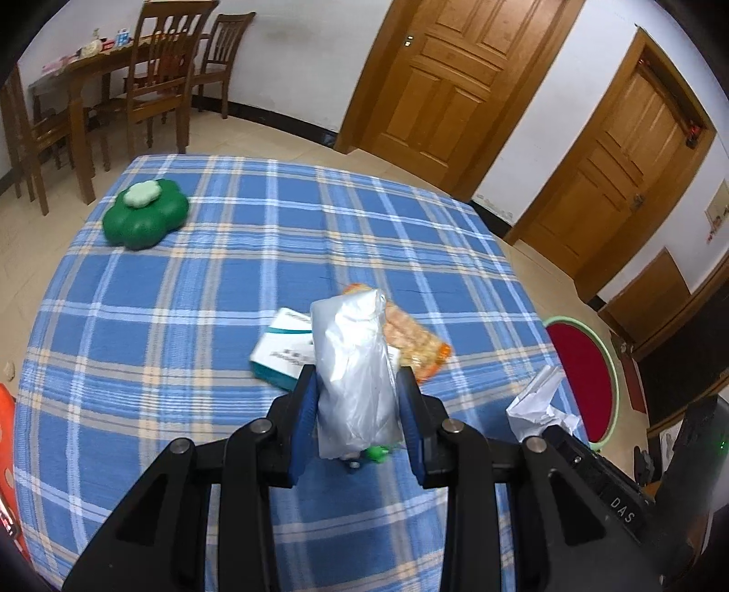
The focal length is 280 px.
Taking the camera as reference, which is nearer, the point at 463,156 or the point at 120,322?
the point at 120,322

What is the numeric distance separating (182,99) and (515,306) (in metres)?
1.605

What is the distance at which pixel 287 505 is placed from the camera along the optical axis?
0.426 ft

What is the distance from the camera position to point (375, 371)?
0.109 m

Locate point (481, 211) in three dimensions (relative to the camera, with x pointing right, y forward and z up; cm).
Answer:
(80.5, 169.4, 60.0)

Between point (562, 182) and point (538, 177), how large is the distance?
0.338m

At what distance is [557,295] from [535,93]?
4.444 ft

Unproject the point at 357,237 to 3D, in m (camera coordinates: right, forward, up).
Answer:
(-0.004, 0.296, 0.069)

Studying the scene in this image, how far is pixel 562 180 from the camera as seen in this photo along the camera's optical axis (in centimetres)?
132.3

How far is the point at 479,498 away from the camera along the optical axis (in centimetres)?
4.8

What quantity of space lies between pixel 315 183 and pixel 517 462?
0.356 metres

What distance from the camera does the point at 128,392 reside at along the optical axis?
0.131 metres

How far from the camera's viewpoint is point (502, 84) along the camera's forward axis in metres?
1.203

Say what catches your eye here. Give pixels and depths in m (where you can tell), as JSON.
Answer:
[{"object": "green flower-shaped container", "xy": [144, 214], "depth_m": 0.188}, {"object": "blue plaid tablecloth", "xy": [182, 296], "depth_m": 0.188}, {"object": "crumpled clear plastic bag", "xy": [353, 364]}]

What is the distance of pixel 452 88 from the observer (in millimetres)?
1364

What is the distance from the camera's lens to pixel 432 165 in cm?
179.7

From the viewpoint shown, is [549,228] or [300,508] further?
[549,228]

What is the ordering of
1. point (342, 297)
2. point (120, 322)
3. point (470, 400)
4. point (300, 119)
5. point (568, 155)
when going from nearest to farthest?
point (342, 297), point (120, 322), point (470, 400), point (568, 155), point (300, 119)
